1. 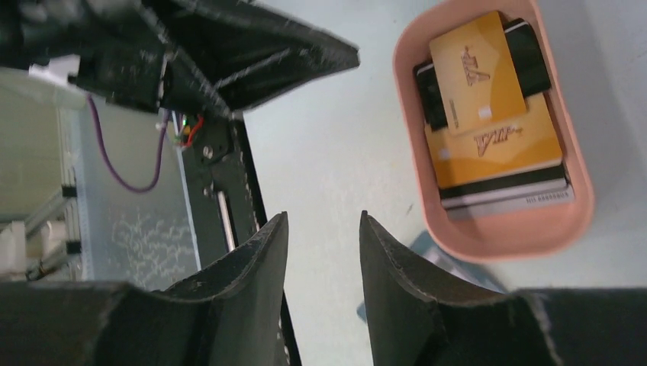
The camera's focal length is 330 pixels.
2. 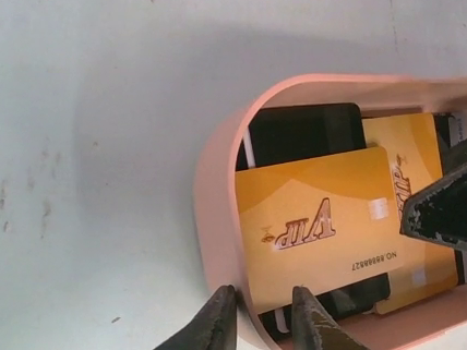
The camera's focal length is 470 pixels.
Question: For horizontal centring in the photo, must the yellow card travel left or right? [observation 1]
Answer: left

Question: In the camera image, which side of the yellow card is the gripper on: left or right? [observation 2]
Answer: left

